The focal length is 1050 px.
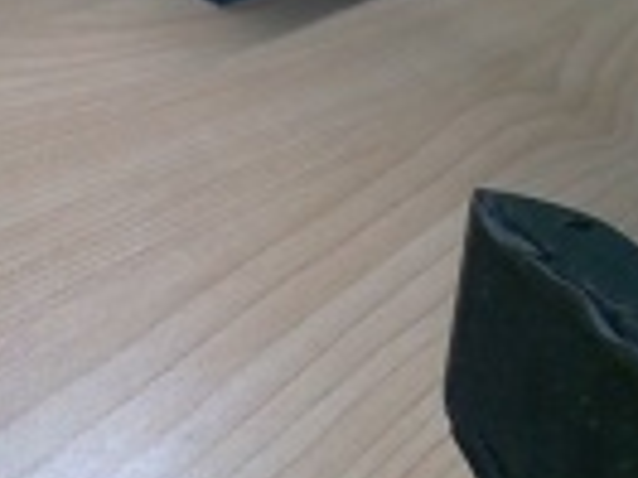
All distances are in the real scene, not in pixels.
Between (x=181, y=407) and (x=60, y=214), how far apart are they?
61mm

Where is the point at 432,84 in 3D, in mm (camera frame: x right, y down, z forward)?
(36, -52, 377)

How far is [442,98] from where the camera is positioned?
1.220ft

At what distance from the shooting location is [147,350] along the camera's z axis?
0.234 metres

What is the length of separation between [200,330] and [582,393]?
0.533 feet

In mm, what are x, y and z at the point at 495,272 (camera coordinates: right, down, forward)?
(16, 3, 104)

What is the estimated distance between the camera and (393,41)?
39.0 centimetres

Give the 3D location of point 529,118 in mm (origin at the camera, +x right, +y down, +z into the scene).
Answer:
(69, -41, 386)

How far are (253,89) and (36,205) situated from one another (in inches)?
3.91

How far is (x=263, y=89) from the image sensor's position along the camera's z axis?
334 millimetres

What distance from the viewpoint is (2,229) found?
24.2 cm

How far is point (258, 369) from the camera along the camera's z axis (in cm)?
24.4

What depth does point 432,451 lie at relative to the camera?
0.248 meters

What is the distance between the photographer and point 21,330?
0.730 feet

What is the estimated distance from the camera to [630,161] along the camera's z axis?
0.390 meters
